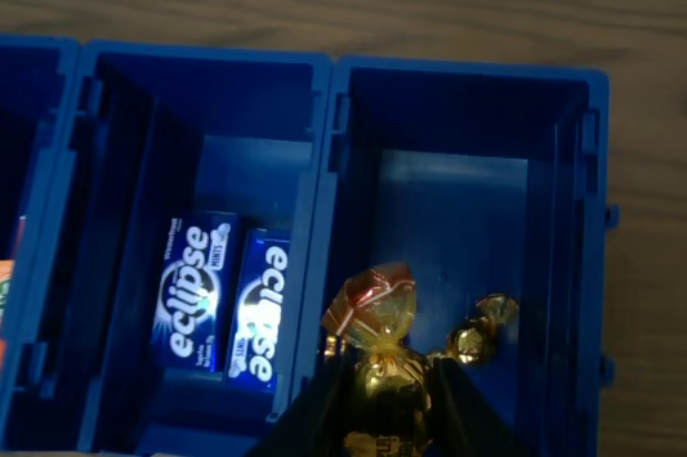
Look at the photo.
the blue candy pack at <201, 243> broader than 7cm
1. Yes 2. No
2
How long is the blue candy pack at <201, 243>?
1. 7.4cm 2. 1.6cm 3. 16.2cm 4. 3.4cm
1
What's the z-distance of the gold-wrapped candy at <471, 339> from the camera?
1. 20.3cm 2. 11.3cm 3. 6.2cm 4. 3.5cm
1
